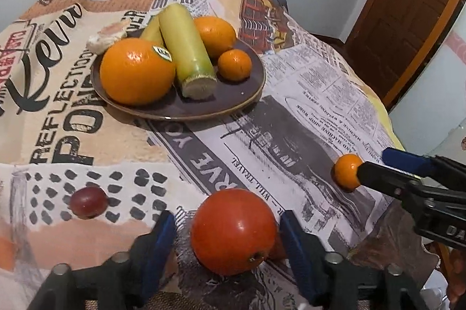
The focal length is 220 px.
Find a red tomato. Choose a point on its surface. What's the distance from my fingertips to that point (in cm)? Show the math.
Where the fingertips would meet: pixel (228, 216), depth ≈ 13.1 cm
Red tomato: pixel (233, 230), depth ≈ 10.1 cm
Forward = object depth - fingertip depth = 10.1 - 13.1 = -3.0 cm
Right of the fingertips ≈ 0.3 cm
Down from the fingertips ≈ 0.0 cm
Total distance = sqrt(forward^2 + right^2 + down^2) = sqrt((-3.0)^2 + 0.3^2 + 0.0^2) = 3.0 cm
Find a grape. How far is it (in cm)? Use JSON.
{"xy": [89, 202], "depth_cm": 12.3}
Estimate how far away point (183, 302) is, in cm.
10.2
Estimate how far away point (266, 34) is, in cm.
32.5
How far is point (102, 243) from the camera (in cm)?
11.7
